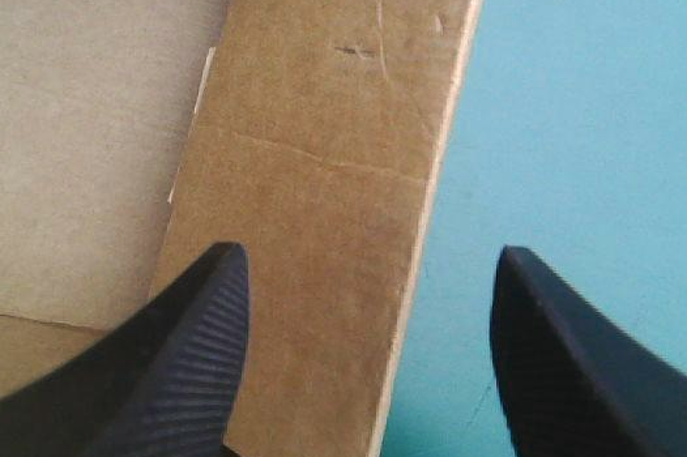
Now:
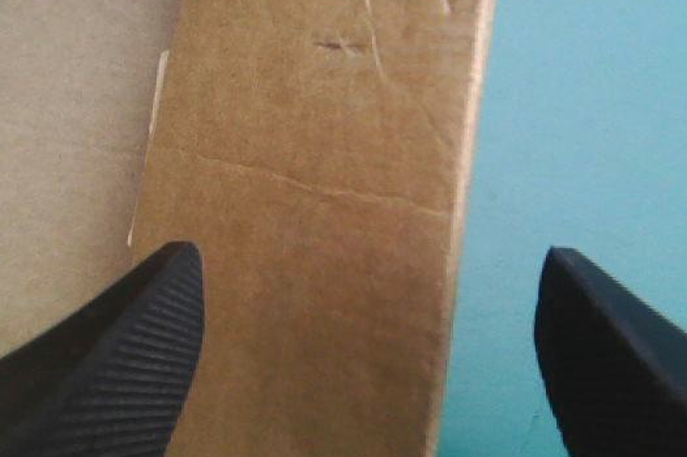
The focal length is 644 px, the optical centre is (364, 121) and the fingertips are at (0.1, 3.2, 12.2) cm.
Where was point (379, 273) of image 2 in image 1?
[368, 224]
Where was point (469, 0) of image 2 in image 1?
[456, 22]
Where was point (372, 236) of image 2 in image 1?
[366, 197]
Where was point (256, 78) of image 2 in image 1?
[286, 73]
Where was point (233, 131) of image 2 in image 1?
[263, 114]
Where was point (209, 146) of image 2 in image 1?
[243, 125]
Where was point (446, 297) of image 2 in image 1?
[417, 242]
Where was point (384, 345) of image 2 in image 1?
[368, 276]
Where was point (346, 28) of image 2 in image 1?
[361, 37]
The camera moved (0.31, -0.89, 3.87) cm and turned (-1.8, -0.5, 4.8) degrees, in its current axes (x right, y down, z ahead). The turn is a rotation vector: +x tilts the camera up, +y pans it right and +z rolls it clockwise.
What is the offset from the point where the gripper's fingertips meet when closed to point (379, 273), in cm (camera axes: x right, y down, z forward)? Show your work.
Match in image 1: (368, 224)
Lens distortion: small
Without the rotation = (368, 224) rotated by (1.8, 0.5, -4.8) degrees = (381, 202)
Shift in y = 202 - 273 = -71 px
Pixels from centre = 202 - 121 = 81 px
Depth = (focal length · move down - pixels from centre · move ahead) / shift = (644 · (-0.89) - 81 · 3.87) / (-71) = (-573.16 - 313.47) / (-71) = -886.63 / (-71) = 12.5 cm
Right of the camera = (x - centre x) · depth / focal length = (379 - 364) · 12.5 / 644 = 0.3 cm
Down from the camera = (y - centre y) · depth / focal length = (273 - 121) · 12.5 / 644 = 3.0 cm
From the fingertips = (right, down, depth) - fingertips = (0.3, 3.0, 12.5) - (0.1, 3.2, 12.2) = (0.2, -0.2, 0.3) cm
Would the fingertips close on that exact spot? yes
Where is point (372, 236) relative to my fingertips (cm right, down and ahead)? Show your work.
Match in image 1: (366, 197)
Lens distortion: small
Without the rotation = (366, 197) rotated by (1.8, 0.5, -4.8) degrees = (377, 176)
Shift in y = 176 - 236 = -60 px
Pixels from centre = 176 - 121 = 55 px
Depth = (focal length · move down - pixels from centre · move ahead) / shift = (644 · (-0.89) - 55 · 3.87) / (-60) = (-573.16 - 212.85) / (-60) = -786.01 / (-60) = 13.1 cm
Right of the camera = (x - centre x) · depth / focal length = (372 - 364) · 13.1 / 644 = 0.2 cm
Down from the camera = (y - centre y) · depth / focal length = (236 - 121) · 13.1 / 644 = 2.3 cm
From the fingertips = (right, down, depth) - fingertips = (0.2, 2.3, 13.1) - (0.1, 3.2, 12.2) = (0.1, -0.9, 0.9) cm
Would the fingertips close on that exact spot? maybe
